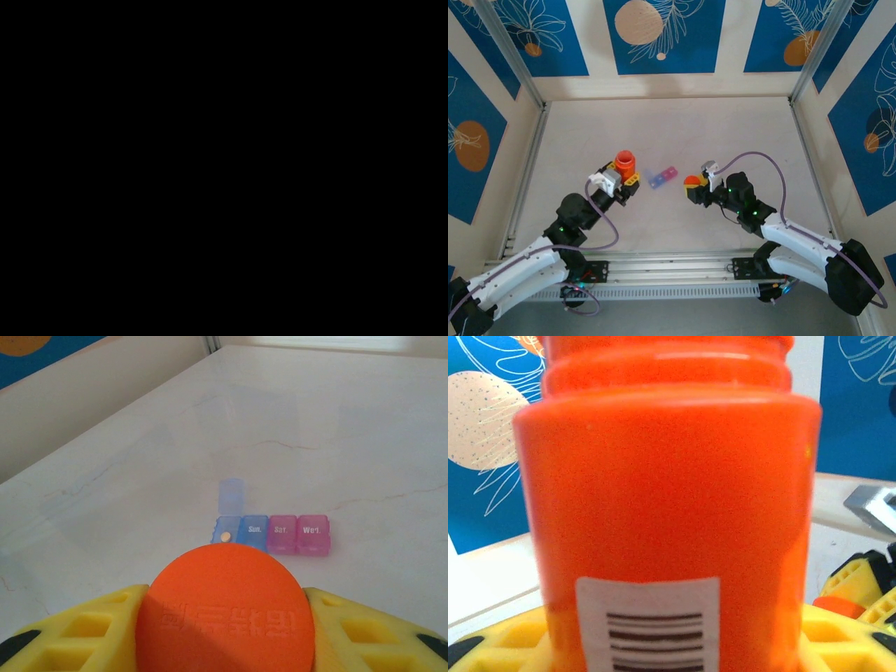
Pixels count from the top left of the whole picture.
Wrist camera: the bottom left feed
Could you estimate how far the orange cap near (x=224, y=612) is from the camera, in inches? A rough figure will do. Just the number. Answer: 3
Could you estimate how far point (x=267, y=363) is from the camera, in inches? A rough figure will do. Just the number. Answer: 24
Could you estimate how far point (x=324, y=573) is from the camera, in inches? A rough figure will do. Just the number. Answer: 10
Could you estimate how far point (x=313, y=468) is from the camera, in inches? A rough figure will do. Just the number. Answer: 14
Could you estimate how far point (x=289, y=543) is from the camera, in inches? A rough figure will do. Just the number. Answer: 10
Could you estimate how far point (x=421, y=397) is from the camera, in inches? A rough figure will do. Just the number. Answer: 15
